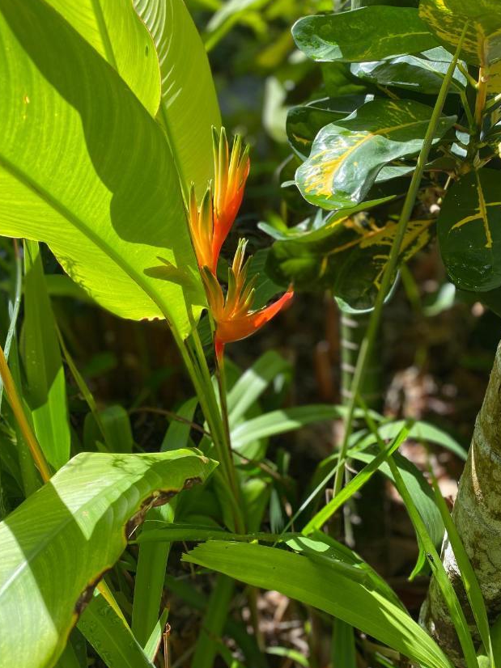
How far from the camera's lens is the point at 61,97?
1.54 ft

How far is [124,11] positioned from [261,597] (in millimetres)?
1104

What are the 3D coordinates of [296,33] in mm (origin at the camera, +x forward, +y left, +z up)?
(584, -41, 270)

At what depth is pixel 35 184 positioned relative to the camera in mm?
502

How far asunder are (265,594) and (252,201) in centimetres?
137

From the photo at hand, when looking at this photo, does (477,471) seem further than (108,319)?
No

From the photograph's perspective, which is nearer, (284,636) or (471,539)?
(471,539)

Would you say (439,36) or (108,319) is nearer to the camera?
(439,36)

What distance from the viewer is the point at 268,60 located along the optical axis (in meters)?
1.46

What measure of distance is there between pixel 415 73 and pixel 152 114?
0.26 metres

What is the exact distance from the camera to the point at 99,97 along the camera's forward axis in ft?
1.58

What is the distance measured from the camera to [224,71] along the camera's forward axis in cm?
277

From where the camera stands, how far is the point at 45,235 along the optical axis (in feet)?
1.82

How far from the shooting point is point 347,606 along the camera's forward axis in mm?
572

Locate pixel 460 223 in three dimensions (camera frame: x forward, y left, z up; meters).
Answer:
(0.61, -0.20, 0.10)

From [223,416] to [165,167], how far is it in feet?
0.90

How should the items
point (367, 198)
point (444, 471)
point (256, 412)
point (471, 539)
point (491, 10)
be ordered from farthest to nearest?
point (444, 471) → point (256, 412) → point (367, 198) → point (471, 539) → point (491, 10)

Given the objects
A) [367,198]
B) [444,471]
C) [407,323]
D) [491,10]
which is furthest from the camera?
[407,323]

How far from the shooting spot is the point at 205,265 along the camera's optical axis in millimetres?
593

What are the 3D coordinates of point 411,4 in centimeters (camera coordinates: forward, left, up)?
(67, -17, 34)

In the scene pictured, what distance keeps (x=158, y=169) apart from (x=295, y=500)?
563 millimetres

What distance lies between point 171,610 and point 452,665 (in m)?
0.53

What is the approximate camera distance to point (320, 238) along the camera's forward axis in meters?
0.77
